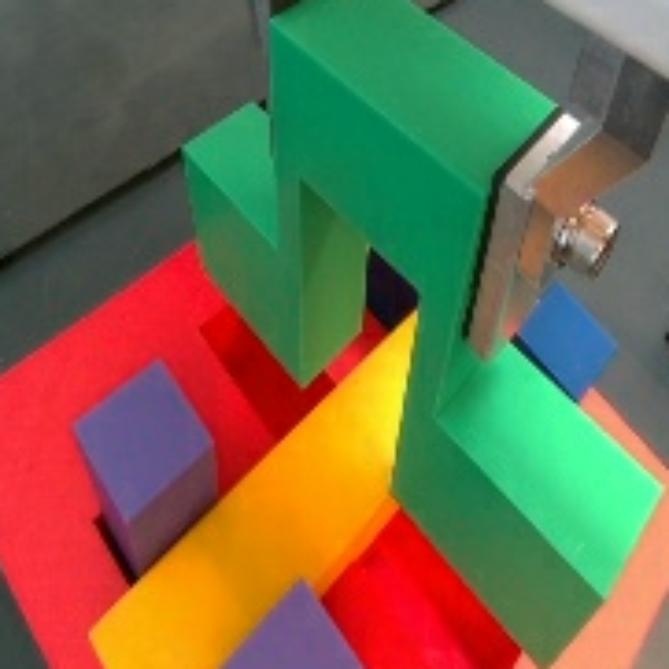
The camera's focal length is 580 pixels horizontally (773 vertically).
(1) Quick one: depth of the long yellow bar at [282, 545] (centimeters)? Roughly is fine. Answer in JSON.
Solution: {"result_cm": 19}
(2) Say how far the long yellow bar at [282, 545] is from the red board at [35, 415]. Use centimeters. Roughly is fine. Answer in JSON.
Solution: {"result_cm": 11}
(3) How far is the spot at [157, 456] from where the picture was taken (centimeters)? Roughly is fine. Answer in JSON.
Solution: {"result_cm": 17}
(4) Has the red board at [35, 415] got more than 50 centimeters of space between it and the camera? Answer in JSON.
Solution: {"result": false}
